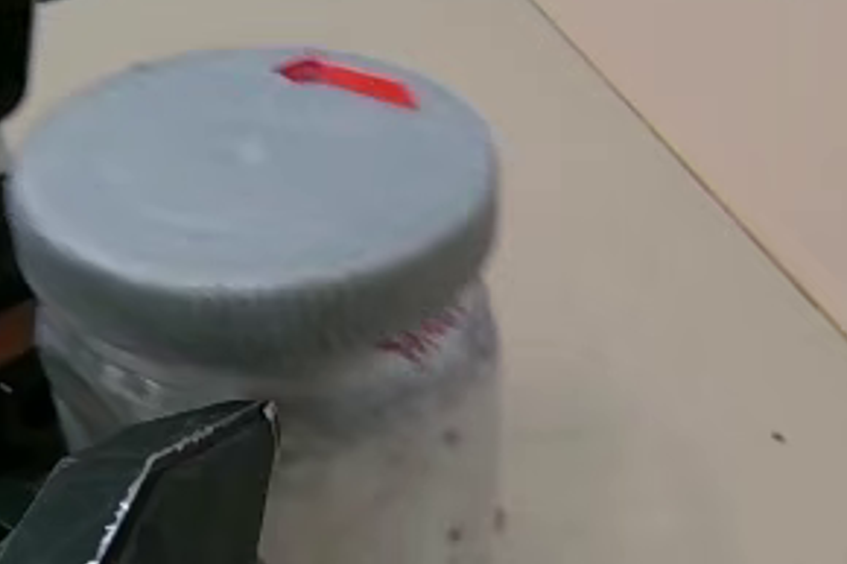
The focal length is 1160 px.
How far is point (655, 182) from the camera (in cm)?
47.6
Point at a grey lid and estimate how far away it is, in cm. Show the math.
Position in the image: (226, 211)
Opposite edges: (10, 208), (495, 208)
Size in pixels = 495 - 10 = 485 px
True size ≈ 5.2 cm
Depth = focal length × true size / size in pixels = 1160 × 5.2 / 485 = 12.4 cm
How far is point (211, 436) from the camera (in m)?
0.086
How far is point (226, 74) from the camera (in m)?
0.143
